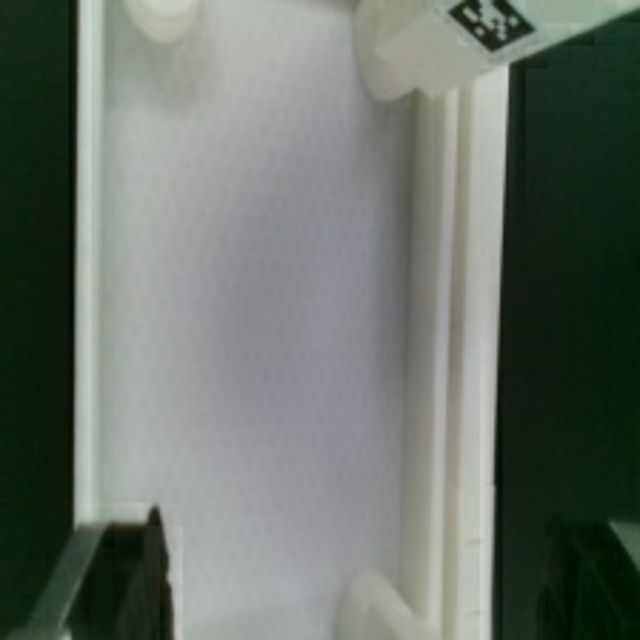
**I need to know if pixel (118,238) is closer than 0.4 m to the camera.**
yes

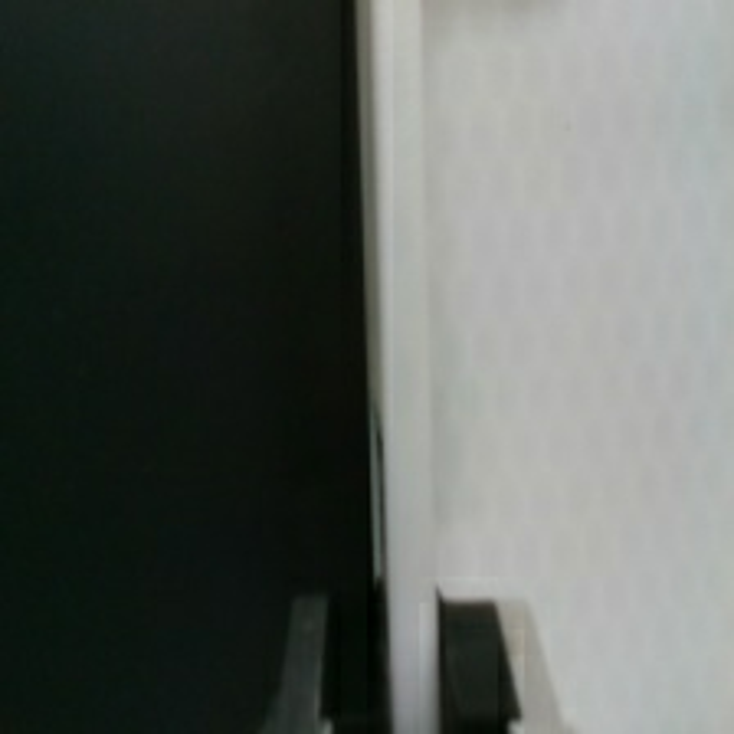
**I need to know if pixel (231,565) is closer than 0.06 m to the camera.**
no

